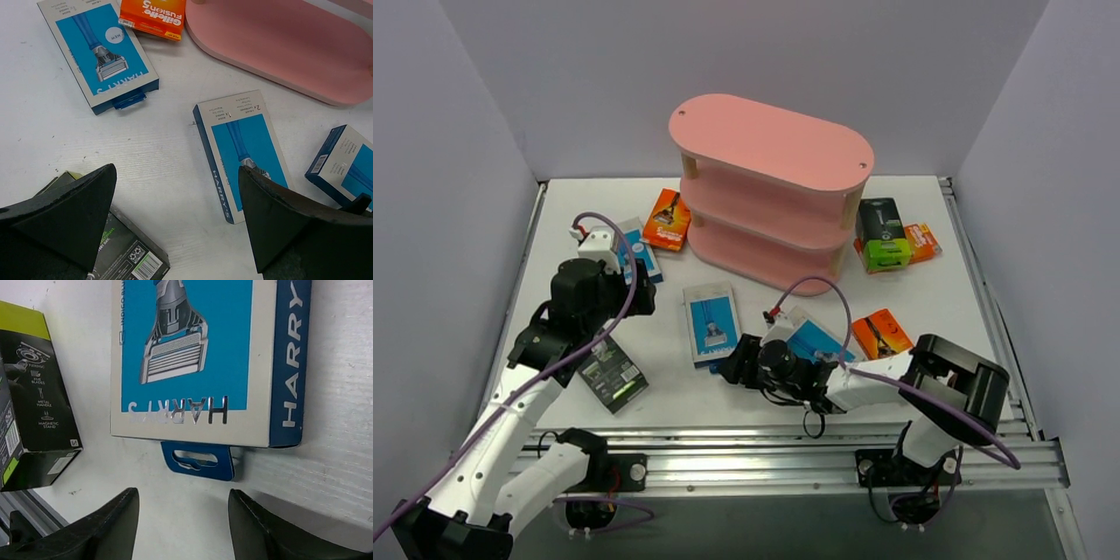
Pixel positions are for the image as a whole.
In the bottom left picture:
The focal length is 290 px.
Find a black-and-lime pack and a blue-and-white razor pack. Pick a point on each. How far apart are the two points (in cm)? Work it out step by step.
Black-and-lime pack: at (20, 396), depth ~ 26.6 cm
Blue-and-white razor pack: at (200, 361), depth ~ 13.6 cm
Gap in the image plane ~ 15.9 cm
Depth gap = 26.6 - 13.6 = 13.0 cm
Straight-line distance = sqrt(gap in the image plane**2 + depth gap**2) = sqrt(15.9**2 + 13.0**2) = 20.5 cm
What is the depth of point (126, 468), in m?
0.238
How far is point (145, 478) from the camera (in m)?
0.221
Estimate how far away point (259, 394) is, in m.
0.116
